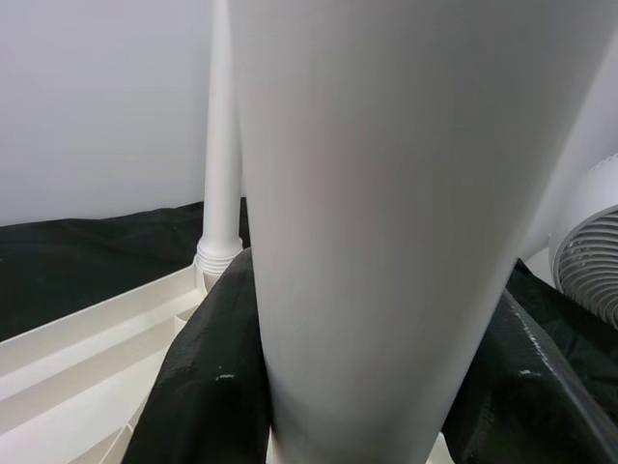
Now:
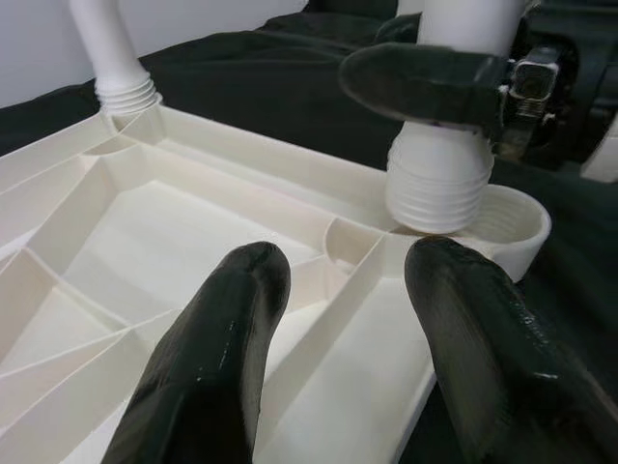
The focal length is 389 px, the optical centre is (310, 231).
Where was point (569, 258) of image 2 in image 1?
out of view
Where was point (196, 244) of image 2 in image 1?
out of view
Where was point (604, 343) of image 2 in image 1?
out of view
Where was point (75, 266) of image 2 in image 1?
out of view
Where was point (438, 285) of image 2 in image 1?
on the gripper
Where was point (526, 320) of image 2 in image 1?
on the gripper
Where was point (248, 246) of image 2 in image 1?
on the gripper
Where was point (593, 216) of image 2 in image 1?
out of view
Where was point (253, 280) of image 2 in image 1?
on the gripper
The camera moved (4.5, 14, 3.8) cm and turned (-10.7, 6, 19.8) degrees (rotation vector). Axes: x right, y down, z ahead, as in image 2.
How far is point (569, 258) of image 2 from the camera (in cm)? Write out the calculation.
In image 1: out of view, so can't triangulate
Depth: about 22.9 cm
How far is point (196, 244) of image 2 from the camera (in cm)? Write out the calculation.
In image 1: out of view, so can't triangulate
Depth: about 24.8 cm
